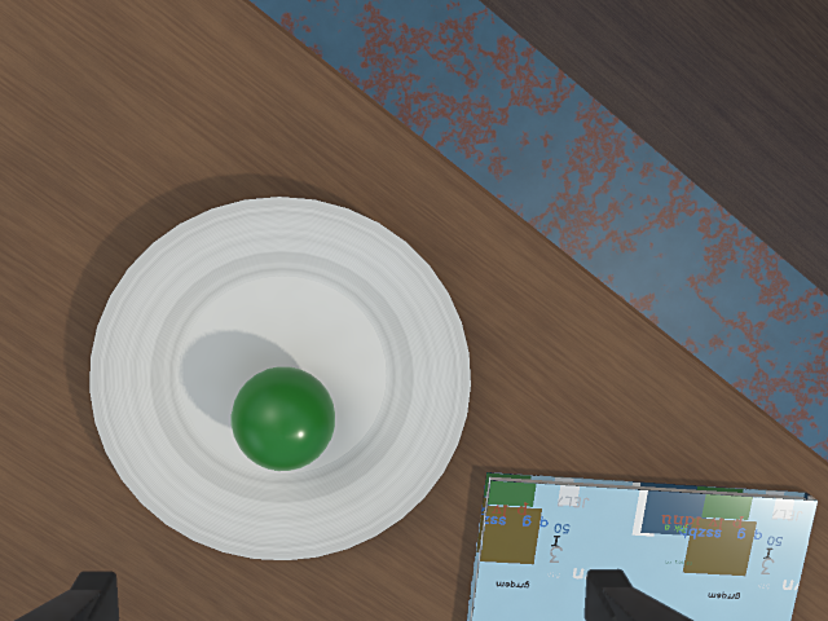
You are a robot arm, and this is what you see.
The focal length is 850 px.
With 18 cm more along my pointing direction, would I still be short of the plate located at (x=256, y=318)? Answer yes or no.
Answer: Yes
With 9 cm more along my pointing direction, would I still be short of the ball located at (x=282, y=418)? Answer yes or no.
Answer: Yes
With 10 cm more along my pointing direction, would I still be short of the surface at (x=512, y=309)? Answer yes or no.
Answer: Yes
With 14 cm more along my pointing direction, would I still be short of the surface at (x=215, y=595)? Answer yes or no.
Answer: Yes
